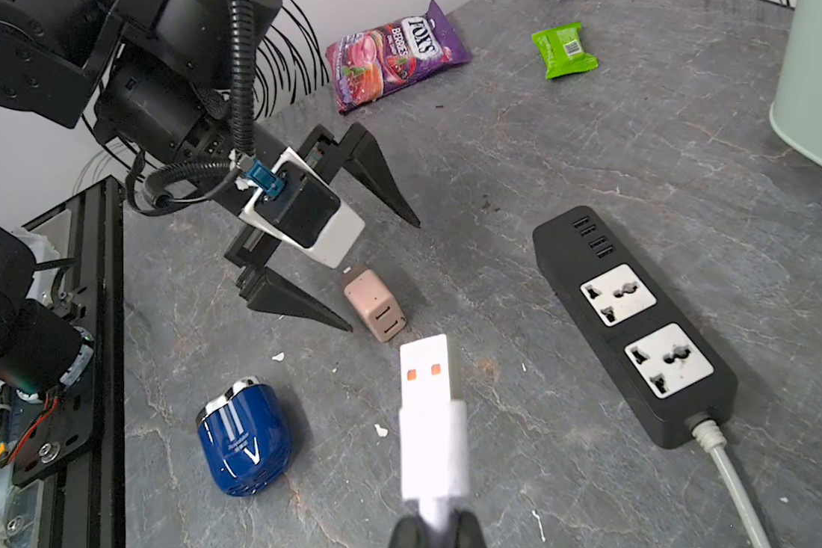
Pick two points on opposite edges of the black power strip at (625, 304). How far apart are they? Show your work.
Physical span ≈ 15.6 cm
Edge pixels: (565, 212), (702, 420)
Apparent span = √((702 - 565)² + (420 - 212)²) = 249 px
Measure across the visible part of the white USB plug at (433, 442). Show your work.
Physical span ≈ 1.2 cm
Edge pixels: (401, 443), (467, 441)
Apparent span = √((467 - 401)² + (443 - 441)²) = 66 px
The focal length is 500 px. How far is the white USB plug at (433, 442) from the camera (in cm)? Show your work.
Depth = focal length · physical span / apparent span = 500 · 1.2 / 66 = 9.1 cm
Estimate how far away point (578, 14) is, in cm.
59.4
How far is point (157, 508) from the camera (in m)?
0.354
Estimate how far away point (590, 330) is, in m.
0.320
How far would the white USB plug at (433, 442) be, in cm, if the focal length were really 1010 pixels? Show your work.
Depth = focal length · physical span / apparent span = 1010 · 1.2 / 66 = 18.4 cm
